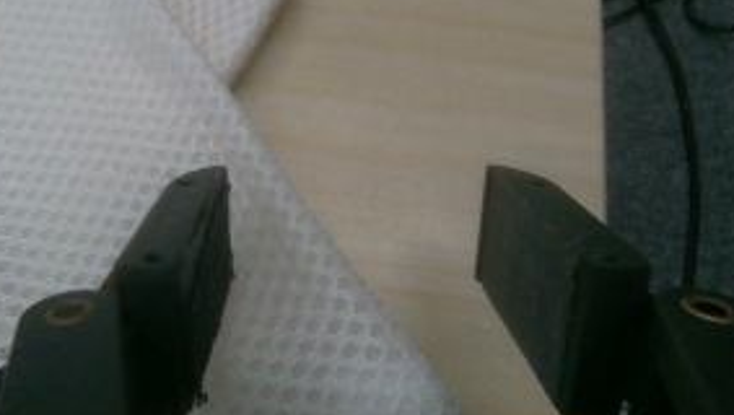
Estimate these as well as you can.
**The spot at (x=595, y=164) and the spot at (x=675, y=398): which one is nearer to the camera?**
The spot at (x=675, y=398).

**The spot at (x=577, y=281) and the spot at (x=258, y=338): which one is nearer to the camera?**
The spot at (x=577, y=281).

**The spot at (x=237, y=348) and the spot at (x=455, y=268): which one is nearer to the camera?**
The spot at (x=237, y=348).

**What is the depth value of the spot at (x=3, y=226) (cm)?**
12.2 cm.

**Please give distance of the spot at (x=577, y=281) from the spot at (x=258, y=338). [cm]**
6.0 cm.

